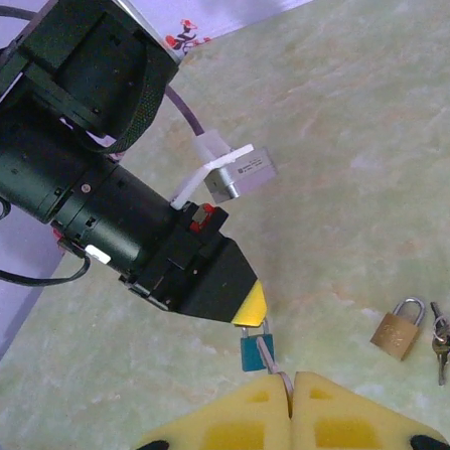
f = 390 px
- If crop_x is updated from the key at [443, 347]'s center x to the small blue padlock at [251, 356]'s center x, does the crop move toward the left or right?
Options: left | right
- left
- For someone behind the camera facing the same way, is the small brass padlock at [396, 334] on their left-hand side?
Options: yes | no
- no
- Does the small blue padlock at [251, 356] sit sideways between the key at [443, 347] and the image's left edge?
Options: yes | no
- yes
- Of the two sideways gaps around the small brass padlock at [396, 334], is the gap to the left border the larger one?
Options: no | yes
- yes
